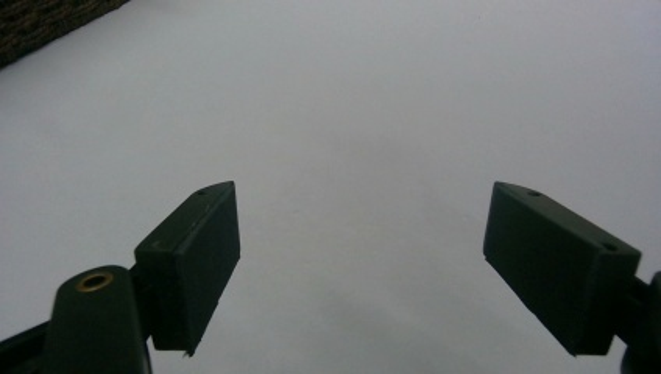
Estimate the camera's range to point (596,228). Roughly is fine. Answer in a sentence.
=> I'd estimate 71 millimetres.
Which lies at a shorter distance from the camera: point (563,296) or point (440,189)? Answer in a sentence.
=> It's point (563,296).
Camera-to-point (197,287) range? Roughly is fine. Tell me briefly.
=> Roughly 73 millimetres from the viewpoint.
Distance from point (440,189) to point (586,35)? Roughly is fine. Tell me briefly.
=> Straight line: 204 millimetres.
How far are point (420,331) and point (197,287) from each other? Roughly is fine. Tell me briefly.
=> About 121 millimetres.
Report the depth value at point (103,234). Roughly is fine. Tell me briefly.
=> Close to 193 millimetres.
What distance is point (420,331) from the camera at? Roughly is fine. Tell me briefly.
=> Estimated at 159 millimetres.
